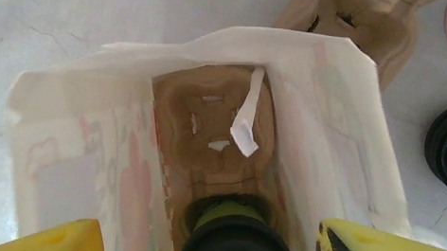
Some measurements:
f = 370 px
For alignment with the paper bag at (56,144), would you move the gripper left or right? Answer in a sentence.

It's left for the paper bag at (56,144).

From the tips of the fingers, how far is it to the brown carrier at (207,120)? Tell me briefly.

Approximately 295 mm.

Please estimate how far the paper bag at (56,144) lies ahead of the gripper tips along its pointing axis. Tell me briefly.

Approx. 56 mm.

